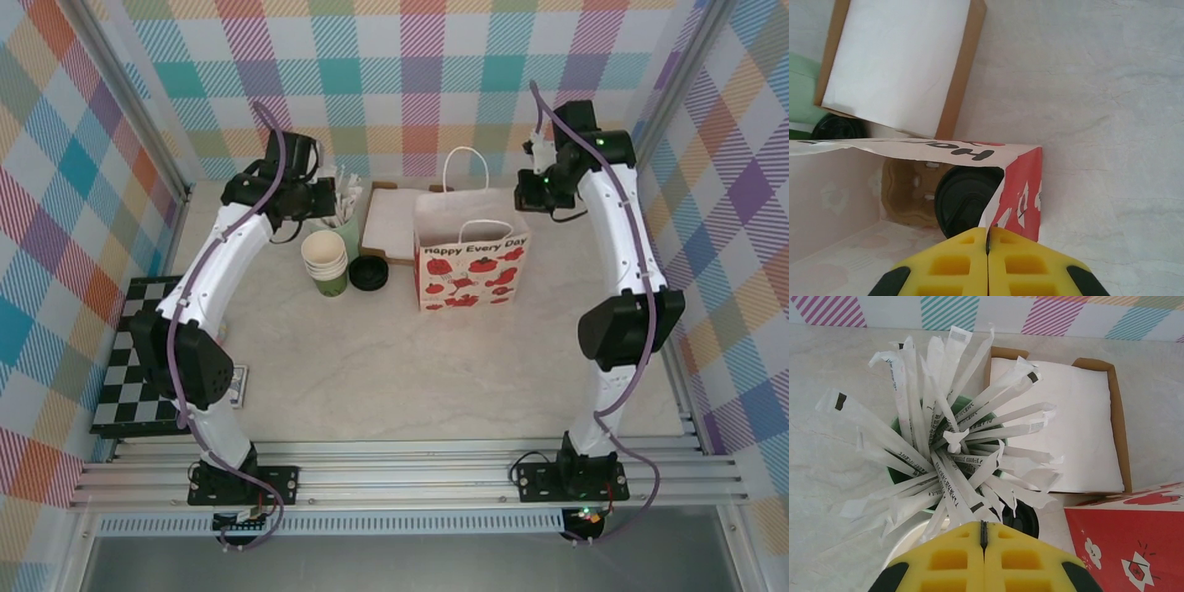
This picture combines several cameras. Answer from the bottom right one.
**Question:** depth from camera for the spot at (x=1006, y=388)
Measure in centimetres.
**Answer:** 19.2 cm or so.

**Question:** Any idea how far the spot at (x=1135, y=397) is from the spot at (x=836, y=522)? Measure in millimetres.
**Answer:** Roughly 533 mm.

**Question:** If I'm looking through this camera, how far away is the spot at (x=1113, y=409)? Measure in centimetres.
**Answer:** Depth: 38.1 cm.

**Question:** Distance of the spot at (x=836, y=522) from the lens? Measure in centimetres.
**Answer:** 30.8 cm.

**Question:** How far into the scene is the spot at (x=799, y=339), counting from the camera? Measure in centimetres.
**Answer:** Approximately 36.5 cm.

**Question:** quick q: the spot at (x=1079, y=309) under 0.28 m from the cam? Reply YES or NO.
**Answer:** NO

